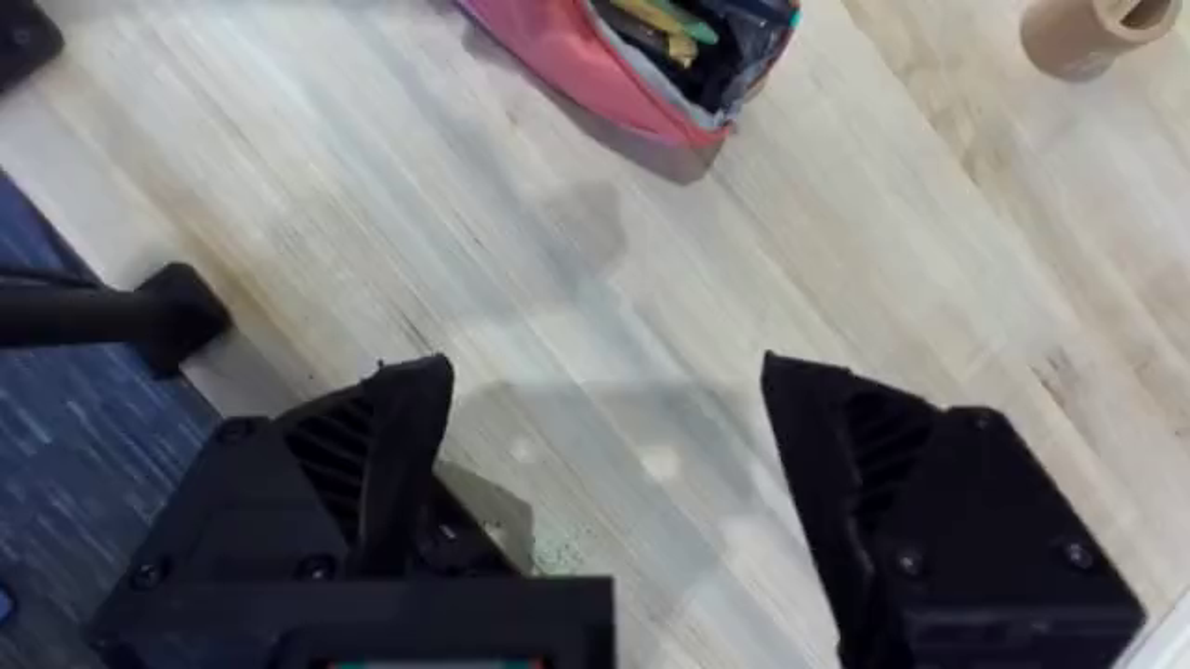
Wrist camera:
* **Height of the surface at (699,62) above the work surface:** 3 centimetres
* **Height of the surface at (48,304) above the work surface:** 12 centimetres
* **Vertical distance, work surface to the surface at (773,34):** 6 centimetres
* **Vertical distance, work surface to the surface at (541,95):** 0 centimetres
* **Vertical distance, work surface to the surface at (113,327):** 7 centimetres
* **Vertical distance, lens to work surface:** 41 centimetres
